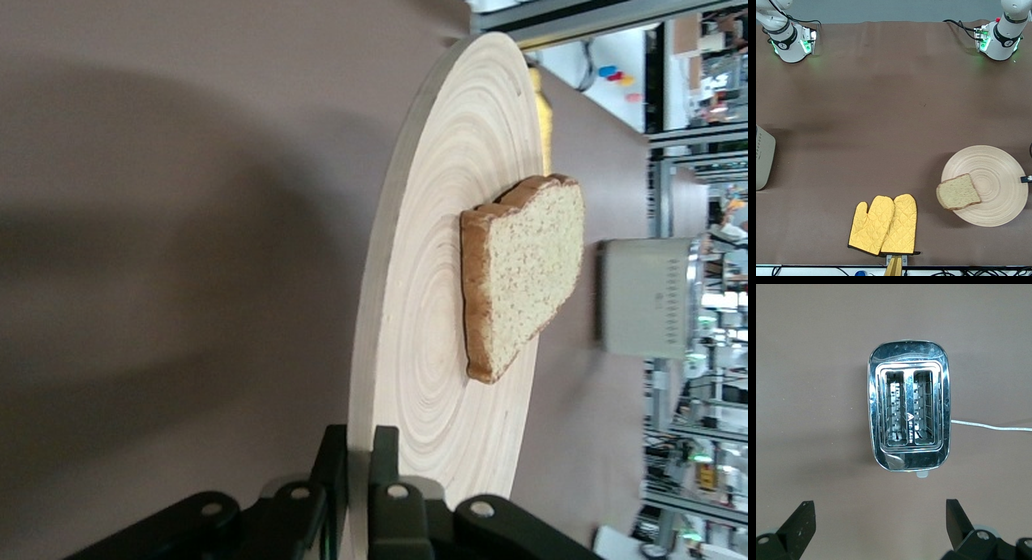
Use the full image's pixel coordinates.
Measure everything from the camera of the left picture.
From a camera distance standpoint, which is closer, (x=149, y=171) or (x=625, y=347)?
(x=149, y=171)

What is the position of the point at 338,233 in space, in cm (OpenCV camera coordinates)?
(-2.6, -3.5, 38.3)

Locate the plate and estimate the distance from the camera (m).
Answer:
(414, 342), 0.233 m

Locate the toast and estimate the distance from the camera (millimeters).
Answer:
(525,271), 314 millimeters

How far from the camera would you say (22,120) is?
0.716ft

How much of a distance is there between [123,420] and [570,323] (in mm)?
792

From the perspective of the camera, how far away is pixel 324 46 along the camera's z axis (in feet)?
1.203

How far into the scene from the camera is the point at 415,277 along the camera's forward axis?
22.5 centimetres

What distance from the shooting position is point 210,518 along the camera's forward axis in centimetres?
10.7

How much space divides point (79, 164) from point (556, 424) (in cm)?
80.4

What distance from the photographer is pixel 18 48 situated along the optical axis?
21.7 cm

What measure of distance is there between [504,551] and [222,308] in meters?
0.234

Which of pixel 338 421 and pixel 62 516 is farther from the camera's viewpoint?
pixel 338 421

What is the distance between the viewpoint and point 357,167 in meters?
0.399

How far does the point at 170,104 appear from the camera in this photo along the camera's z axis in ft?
0.892

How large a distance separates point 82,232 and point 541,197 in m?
0.249

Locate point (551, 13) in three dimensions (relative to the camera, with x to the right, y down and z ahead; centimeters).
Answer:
(18.6, -28.0, 52.3)

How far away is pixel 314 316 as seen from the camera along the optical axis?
36.2cm

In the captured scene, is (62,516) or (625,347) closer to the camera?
(62,516)
